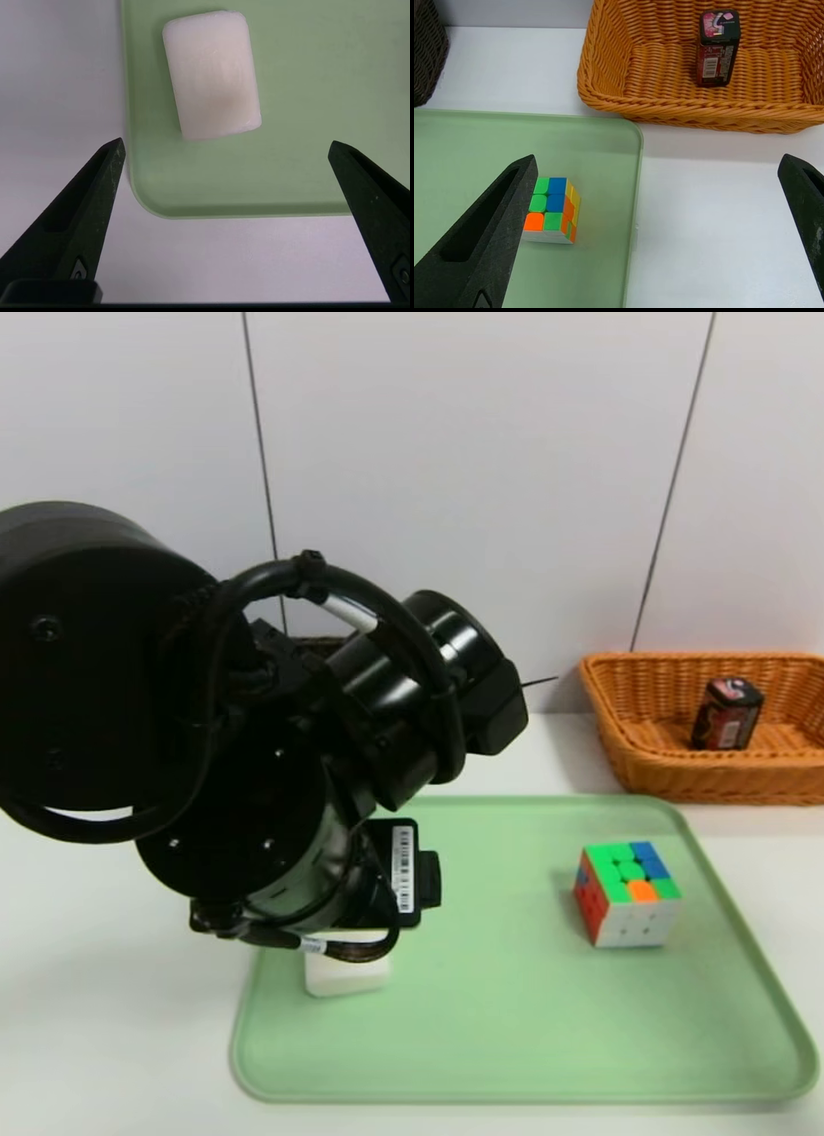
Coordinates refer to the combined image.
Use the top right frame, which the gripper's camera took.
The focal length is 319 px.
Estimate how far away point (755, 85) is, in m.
0.404
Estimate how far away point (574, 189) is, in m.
0.346
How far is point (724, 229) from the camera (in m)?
0.346
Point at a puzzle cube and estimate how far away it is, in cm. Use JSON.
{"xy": [552, 208], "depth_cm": 31.0}
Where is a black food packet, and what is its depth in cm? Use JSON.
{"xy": [717, 49], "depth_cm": 34.2}
